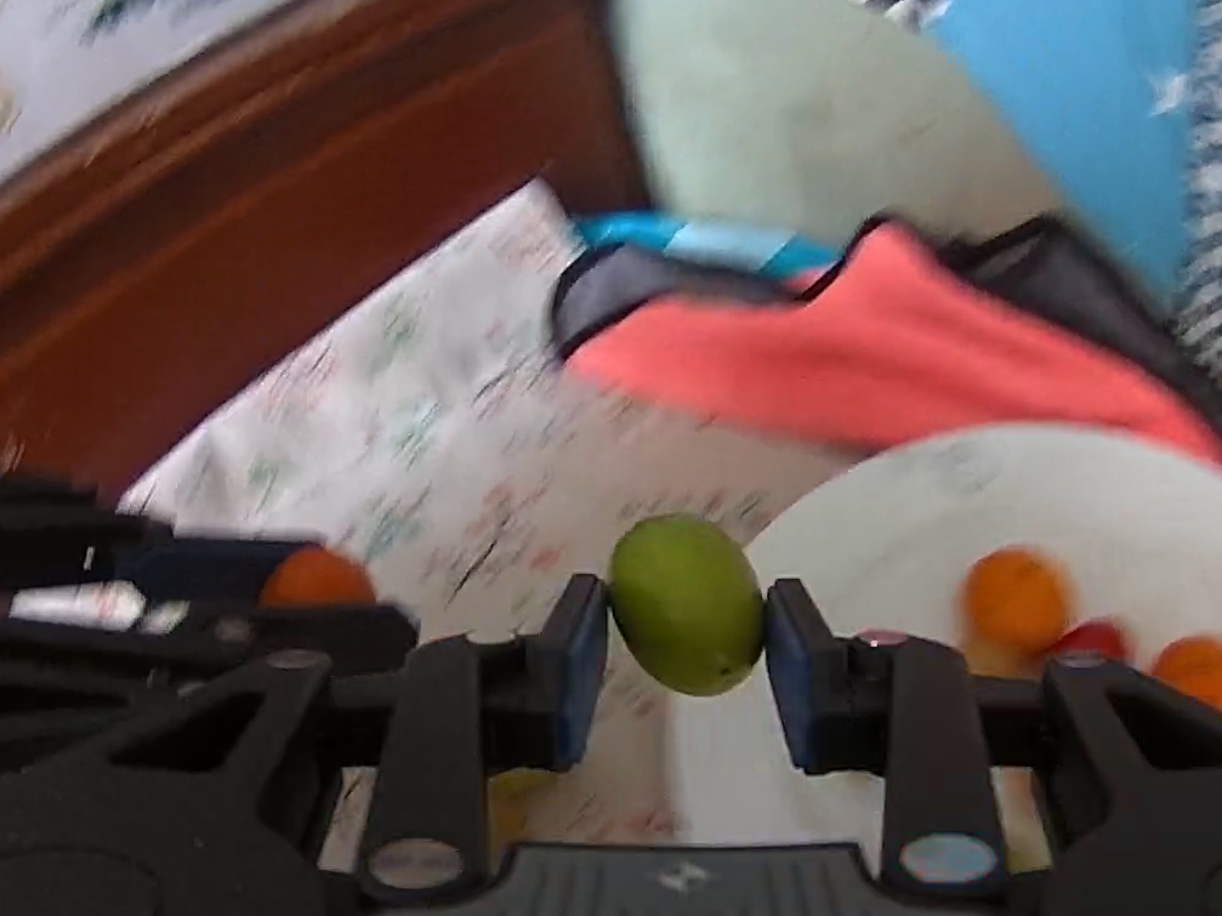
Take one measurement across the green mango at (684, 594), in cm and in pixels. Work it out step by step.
Actual size ~ 3.0 cm
Endpoints: (664, 514), (710, 697)
Apparent size = sqrt((710 - 664)**2 + (697 - 514)**2) = 189 px
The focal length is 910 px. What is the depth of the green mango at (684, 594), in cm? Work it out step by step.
Depth = focal length * actual size / apparent size = 910 * 3.0 / 189 = 14.4 cm
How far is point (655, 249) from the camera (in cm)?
40.7
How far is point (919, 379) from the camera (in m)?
0.32
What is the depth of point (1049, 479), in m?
0.28
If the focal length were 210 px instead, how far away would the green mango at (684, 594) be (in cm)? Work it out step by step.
Depth = focal length * actual size / apparent size = 210 * 3.0 / 189 = 3.3 cm
